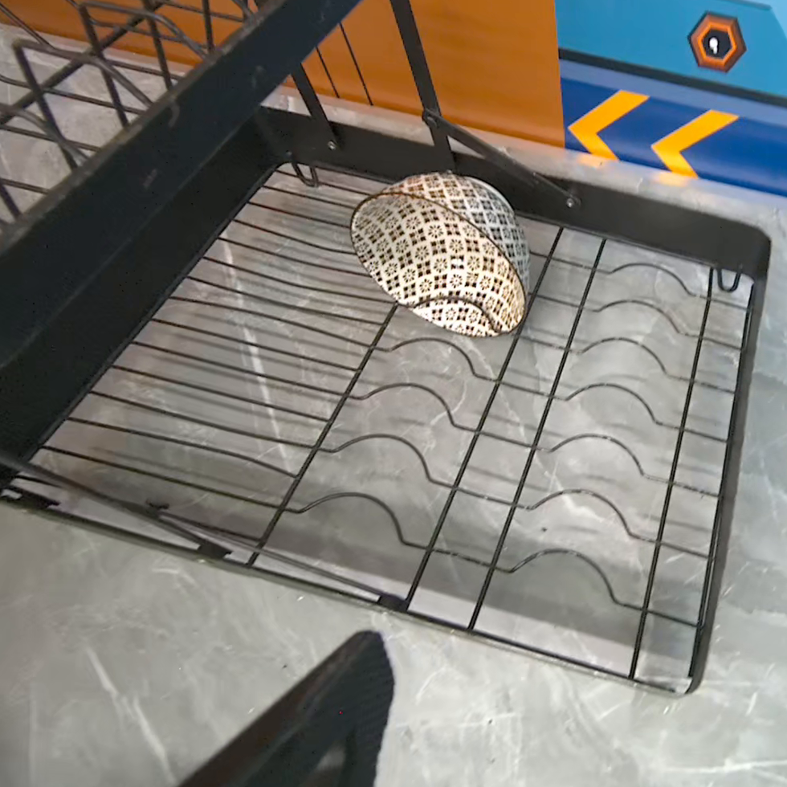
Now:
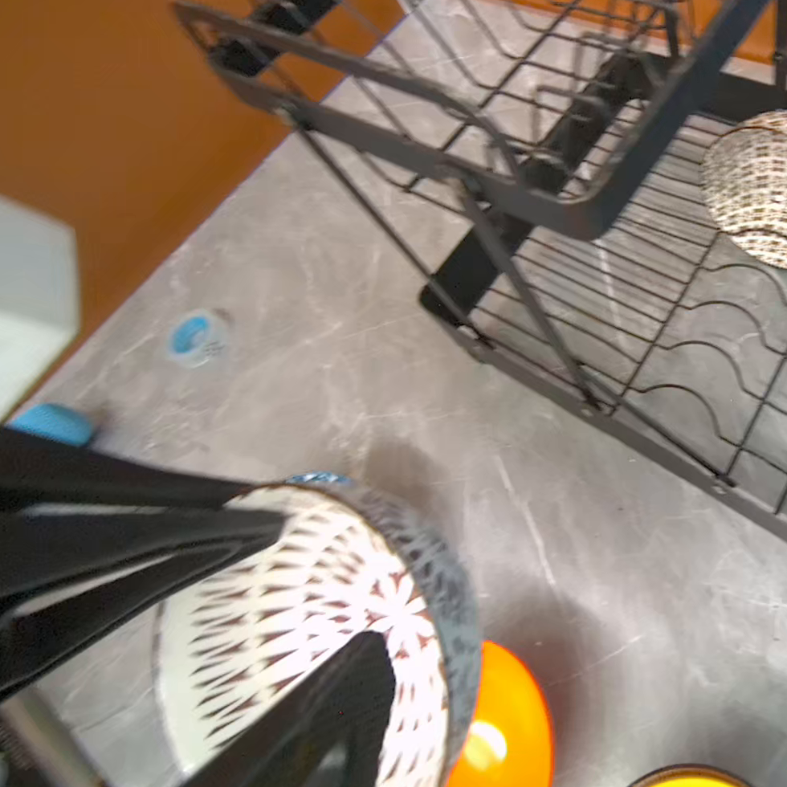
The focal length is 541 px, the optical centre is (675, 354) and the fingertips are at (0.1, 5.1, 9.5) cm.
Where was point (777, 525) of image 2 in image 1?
[471, 634]
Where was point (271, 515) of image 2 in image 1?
out of view
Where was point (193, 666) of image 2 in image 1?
out of view
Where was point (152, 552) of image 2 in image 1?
out of view
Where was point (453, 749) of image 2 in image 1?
out of view
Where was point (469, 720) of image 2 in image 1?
out of view
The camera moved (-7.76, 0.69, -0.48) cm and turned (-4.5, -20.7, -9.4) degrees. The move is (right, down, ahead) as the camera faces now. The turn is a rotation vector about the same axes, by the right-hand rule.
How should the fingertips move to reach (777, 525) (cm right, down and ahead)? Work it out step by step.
Same point in image 1: (471, 634)
Lens distortion: small
Without the rotation = (471, 634) rotated by (4.5, 20.7, 9.4) degrees = (643, 546)
Shift in x = 643 - 777 = -134 px
Pixels from centre = 643 - 675 = -32 px
Depth = (focal length · move right - pixels from centre · move ahead) / shift = (541 · (-7.76) - (-32) · (-0.48)) / (-134) = (-4198.16 - 15.36) / (-134) = -4213.52 / (-134) = 31.4 cm
Right of the camera ≈ 6.0 cm
Down from the camera ≈ 9.3 cm
From the fingertips = (right, down, depth) - fingertips = (6.0, 9.3, 31.4) - (0.1, 5.1, 9.5) = (5.9, 4.2, 21.9) cm
Would the fingertips close on that exact spot? no
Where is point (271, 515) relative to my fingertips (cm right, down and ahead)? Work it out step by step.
Same point in image 1: out of view, so can't triangulate
Depth ≈ 18.3 cm
Right of the camera ≈ -13.7 cm
Down from the camera ≈ 5.1 cm
From the fingertips = (right, down, depth) - fingertips = (-13.7, 5.1, 18.3) - (0.1, 5.1, 9.5) = (-13.8, 0.0, 8.8) cm
Would the fingertips close on that exact spot? no
